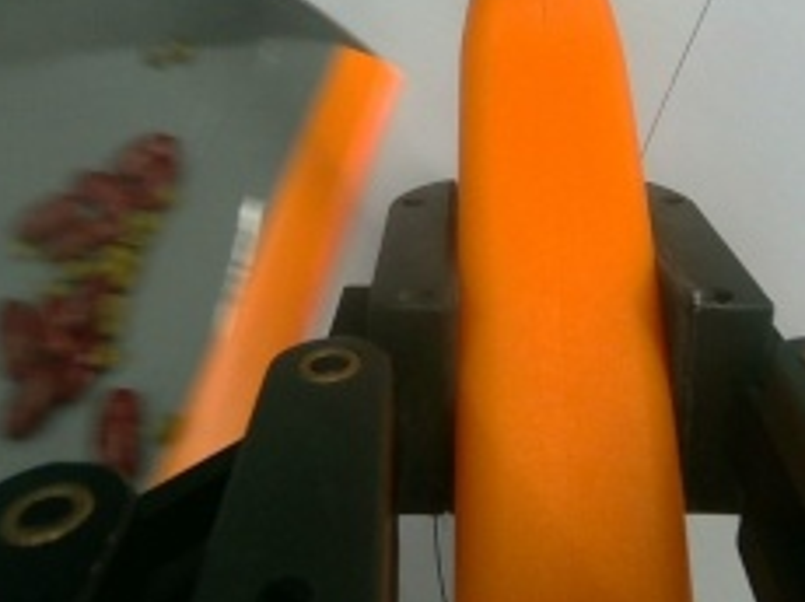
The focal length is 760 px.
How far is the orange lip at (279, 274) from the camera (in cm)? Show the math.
Actual span ≈ 1.8 cm
Edge pixels: (249, 262), (324, 293)
Span in pixels = sqrt((324 - 249)^2 + (293 - 262)^2) = 81 px
Depth = focal length * actual span / span in pixels = 760 * 1.8 / 81 = 16.9 cm
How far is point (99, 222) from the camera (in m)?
0.177
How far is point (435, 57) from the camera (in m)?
0.211
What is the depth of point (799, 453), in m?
0.064
